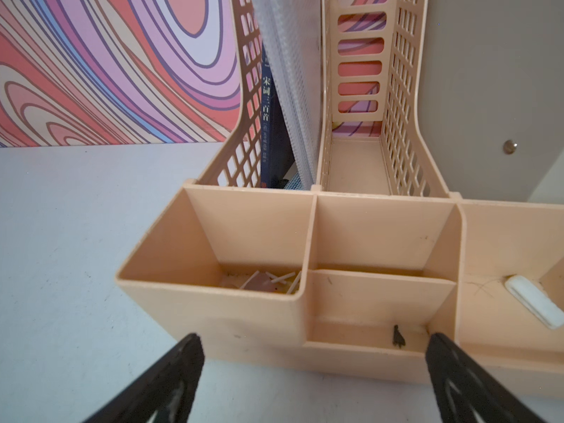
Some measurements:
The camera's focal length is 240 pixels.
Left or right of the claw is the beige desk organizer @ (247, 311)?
left
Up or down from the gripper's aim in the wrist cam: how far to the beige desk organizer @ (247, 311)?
0.3 centimetres up
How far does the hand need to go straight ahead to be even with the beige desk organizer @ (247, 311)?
around 1.4 centimetres
